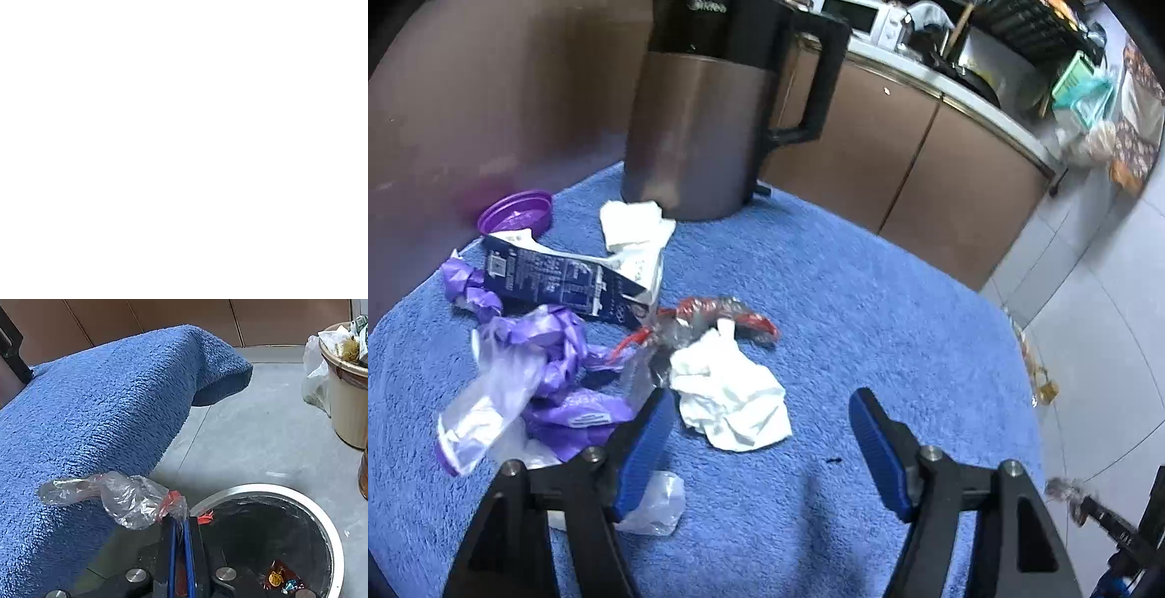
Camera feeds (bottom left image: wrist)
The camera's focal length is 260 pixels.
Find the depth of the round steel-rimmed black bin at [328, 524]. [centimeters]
About 27.9 centimeters from the camera.
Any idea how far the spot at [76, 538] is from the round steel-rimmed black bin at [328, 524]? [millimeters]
Somewhere around 287 millimeters.
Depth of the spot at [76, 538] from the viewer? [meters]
Looks like 0.187 meters.
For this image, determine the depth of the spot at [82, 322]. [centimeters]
82.8 centimeters, roughly.
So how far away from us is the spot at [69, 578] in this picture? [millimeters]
Roughly 177 millimeters from the viewpoint.
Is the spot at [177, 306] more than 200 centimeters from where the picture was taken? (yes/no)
No
